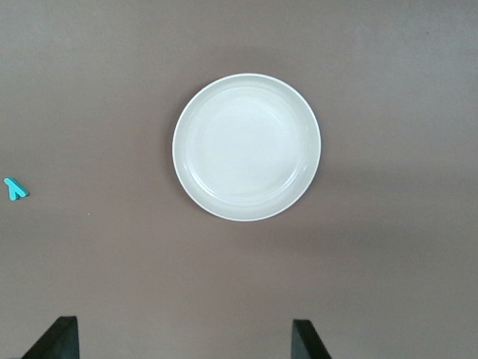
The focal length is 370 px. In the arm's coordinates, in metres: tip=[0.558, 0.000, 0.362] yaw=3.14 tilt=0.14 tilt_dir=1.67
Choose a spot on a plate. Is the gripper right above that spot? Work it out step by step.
Plate: pixel (246, 143)
Spot straight below the gripper: (198, 172)
Error right in the picture ≈ 0.067 m
Error up in the picture ≈ 0.039 m
Picture right, in the arm's axes = (cos(yaw), sin(yaw)) = (cos(3.14), sin(3.14)) = (-1.000, 0.002)
Picture up, in the arm's axes = (-sin(yaw), cos(yaw)) = (-0.002, -1.000)
Move = error right × picture right + error up × picture up = 0.067 × (-1.000, 0.002) + 0.039 × (-0.002, -1.000) = (-0.067, -0.039) m
Goal = tip + move = (0.558, 0.000) + (-0.067, -0.039) = (0.491, -0.039) m
Length of the move = √((-0.067)² + (-0.039)²) = 0.078 m
Lined up (within 0.02 m)? 0.078 ≥ 0.02, so no
